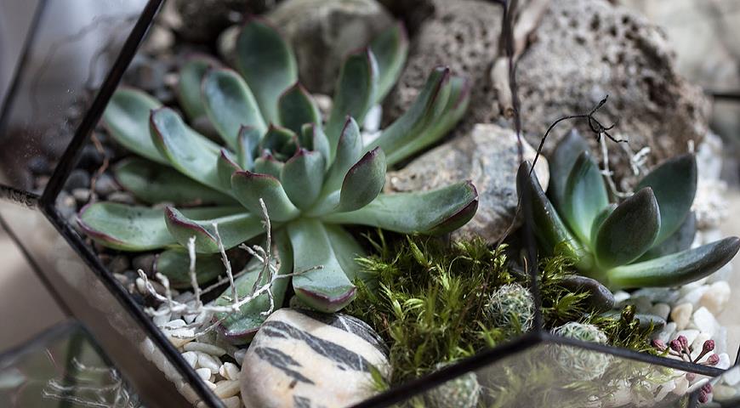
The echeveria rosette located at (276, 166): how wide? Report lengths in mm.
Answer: 123
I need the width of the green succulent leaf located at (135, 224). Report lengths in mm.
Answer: 14
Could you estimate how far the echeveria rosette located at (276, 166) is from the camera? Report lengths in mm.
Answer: 313
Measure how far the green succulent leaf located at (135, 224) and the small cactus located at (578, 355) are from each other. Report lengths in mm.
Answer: 147
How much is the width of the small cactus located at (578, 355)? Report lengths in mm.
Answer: 16
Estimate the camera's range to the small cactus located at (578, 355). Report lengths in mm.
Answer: 260
